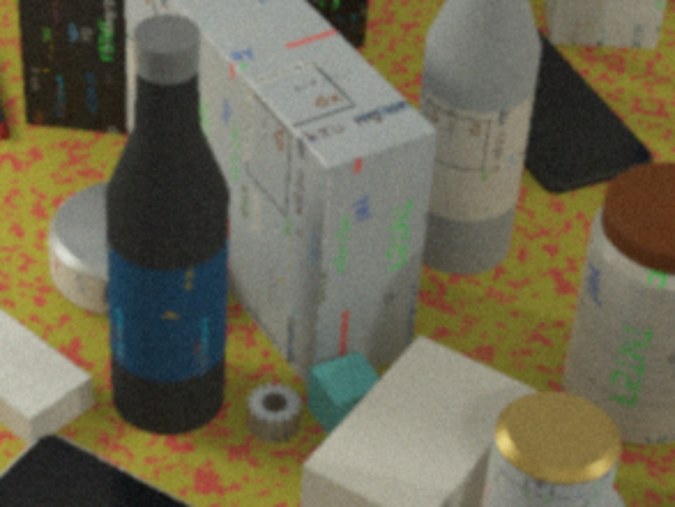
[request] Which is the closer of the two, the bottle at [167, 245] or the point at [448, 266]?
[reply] bottle at [167, 245]
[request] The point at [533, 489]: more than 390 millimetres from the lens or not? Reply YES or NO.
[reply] YES.
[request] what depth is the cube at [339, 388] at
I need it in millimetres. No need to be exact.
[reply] 971
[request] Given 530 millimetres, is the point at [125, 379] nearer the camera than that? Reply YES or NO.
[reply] NO.
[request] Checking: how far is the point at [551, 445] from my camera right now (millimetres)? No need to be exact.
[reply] 807
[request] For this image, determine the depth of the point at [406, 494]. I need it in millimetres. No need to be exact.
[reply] 895
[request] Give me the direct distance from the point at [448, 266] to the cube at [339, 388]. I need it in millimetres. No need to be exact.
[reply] 140
